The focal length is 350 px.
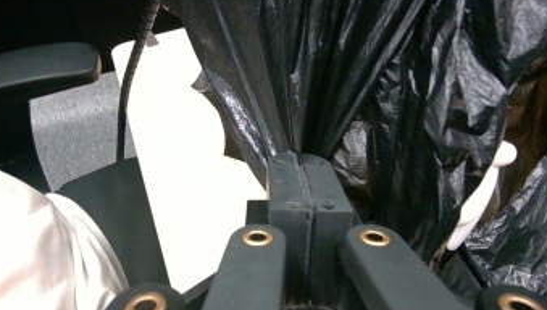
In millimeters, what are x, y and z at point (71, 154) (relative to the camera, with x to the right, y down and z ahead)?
(-738, -3, 1259)

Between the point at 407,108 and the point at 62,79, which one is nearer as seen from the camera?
the point at 407,108

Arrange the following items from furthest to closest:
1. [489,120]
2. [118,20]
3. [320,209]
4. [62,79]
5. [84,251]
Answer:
[118,20] → [62,79] → [84,251] → [489,120] → [320,209]

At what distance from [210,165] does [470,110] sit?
0.322 metres

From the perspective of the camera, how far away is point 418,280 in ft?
0.194

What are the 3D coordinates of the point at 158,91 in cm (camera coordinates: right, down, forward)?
(-16.3, -9.1, 49.6)

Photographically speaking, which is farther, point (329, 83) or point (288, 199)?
point (329, 83)

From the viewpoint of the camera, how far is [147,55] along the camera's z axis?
55.9 cm

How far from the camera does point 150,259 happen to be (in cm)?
37.7

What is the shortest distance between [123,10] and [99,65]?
902 mm

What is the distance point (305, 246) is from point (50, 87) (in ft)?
1.474

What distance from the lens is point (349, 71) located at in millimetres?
113

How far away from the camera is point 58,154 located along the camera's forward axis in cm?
126.2

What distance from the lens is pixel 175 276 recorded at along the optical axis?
31.0 cm

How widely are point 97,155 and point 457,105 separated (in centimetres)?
133.5

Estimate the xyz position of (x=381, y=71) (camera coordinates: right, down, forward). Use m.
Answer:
(0.034, -0.027, 0.113)

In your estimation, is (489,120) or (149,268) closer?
(489,120)

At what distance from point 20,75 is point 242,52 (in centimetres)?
42.5

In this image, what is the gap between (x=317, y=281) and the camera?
8.4 cm

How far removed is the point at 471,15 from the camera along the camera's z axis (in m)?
0.106

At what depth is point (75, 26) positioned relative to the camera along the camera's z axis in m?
1.186

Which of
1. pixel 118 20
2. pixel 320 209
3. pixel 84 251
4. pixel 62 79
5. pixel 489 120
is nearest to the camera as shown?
pixel 320 209

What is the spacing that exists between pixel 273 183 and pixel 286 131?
0.033m
